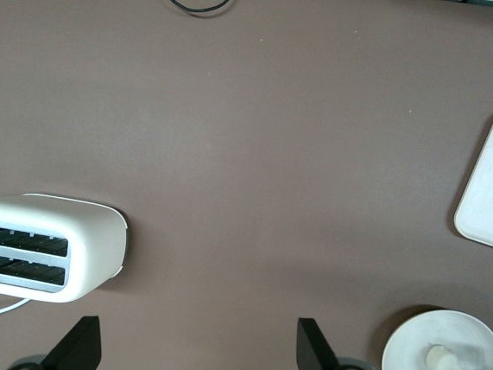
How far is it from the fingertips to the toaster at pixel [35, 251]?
The Euclidean distance from the gripper fingertips to the toaster at pixel [35, 251] is 398 mm.
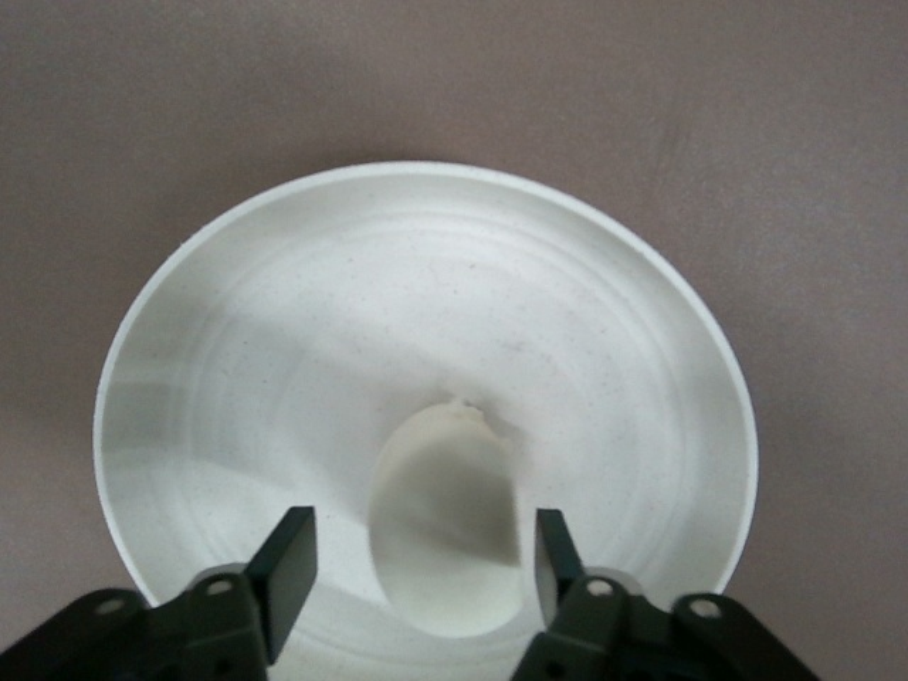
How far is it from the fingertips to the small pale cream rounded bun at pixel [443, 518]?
The Euclidean distance from the gripper fingertips to the small pale cream rounded bun at pixel [443, 518] is 28 mm.
